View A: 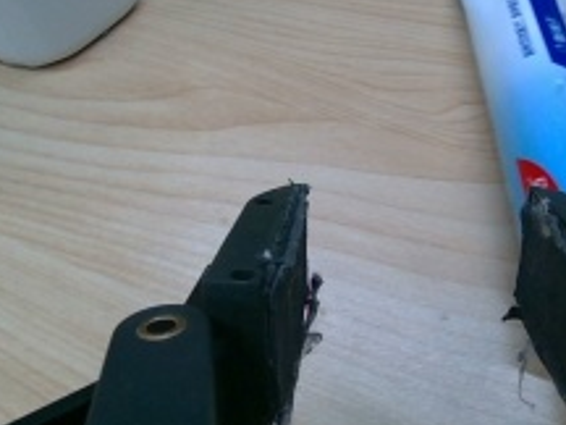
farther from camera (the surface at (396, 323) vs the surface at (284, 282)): the surface at (396, 323)
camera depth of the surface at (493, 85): 17.5 cm
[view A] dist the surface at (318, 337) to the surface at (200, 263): 4.4 cm
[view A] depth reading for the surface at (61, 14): 23.7 cm
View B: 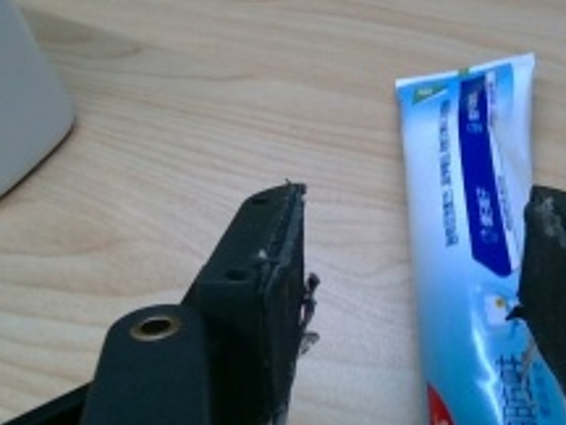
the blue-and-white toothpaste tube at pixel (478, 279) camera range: 14.8 cm
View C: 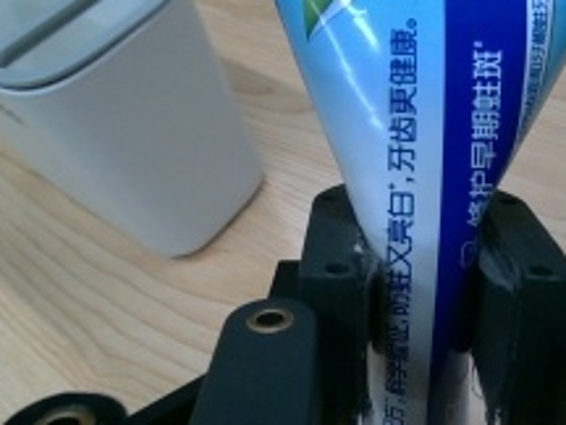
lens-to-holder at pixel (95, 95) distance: 19.8 cm
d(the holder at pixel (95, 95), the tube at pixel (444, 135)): 15.1 cm
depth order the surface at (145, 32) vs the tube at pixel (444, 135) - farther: the surface at (145, 32)
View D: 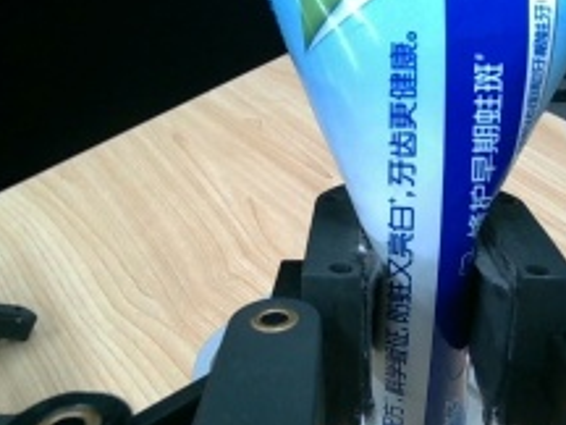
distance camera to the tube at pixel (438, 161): 7.6 cm
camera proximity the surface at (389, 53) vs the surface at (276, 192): the surface at (389, 53)
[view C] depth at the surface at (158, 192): 24.0 cm
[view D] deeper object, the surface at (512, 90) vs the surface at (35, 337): the surface at (35, 337)
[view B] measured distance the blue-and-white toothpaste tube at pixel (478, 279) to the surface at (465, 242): 1.3 cm
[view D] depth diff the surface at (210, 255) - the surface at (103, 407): 32.6 cm
